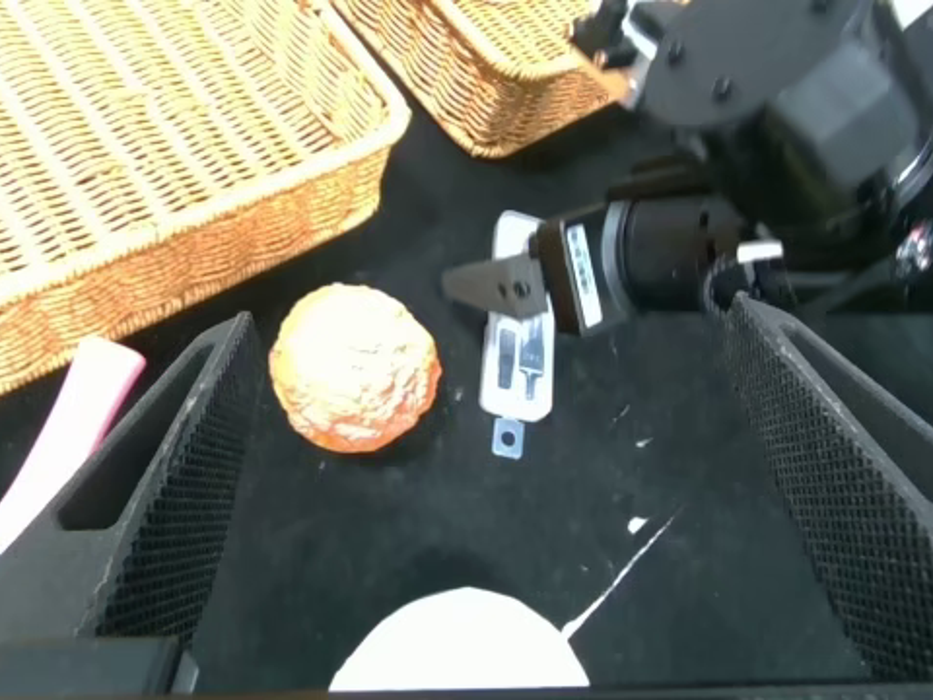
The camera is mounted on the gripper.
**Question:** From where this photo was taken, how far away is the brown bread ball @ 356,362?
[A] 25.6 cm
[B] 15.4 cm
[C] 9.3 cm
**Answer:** [A] 25.6 cm

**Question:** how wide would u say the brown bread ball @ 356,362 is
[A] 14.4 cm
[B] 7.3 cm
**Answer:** [B] 7.3 cm

